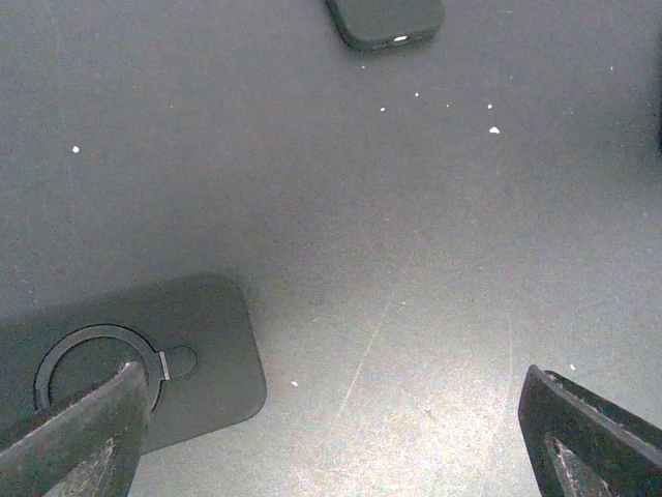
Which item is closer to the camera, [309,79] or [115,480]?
[115,480]

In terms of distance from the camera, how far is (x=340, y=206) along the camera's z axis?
0.799ft

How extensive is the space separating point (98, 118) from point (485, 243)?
242 millimetres

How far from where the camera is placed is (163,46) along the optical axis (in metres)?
0.243

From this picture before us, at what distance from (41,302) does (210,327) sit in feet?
0.282

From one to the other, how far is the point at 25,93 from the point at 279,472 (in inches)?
9.76

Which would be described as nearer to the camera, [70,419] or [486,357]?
[70,419]

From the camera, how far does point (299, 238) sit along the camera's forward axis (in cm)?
23.5

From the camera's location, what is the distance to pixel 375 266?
24.0 centimetres

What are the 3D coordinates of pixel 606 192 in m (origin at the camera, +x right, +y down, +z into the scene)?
(0.194, -0.042, 0.284)

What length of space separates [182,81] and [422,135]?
153mm

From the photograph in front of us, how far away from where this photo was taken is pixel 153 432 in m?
0.191

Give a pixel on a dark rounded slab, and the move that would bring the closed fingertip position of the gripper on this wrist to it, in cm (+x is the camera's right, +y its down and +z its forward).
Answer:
(384,22), offset (3.4, -18.4, 17.0)

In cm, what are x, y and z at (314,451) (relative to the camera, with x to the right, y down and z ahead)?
(-0.9, 10.6, 21.3)

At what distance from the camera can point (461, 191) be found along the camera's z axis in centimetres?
26.2

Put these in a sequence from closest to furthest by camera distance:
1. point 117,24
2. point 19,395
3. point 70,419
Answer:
point 70,419 < point 19,395 < point 117,24

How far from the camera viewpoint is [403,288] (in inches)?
9.48

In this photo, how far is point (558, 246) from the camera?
267 mm
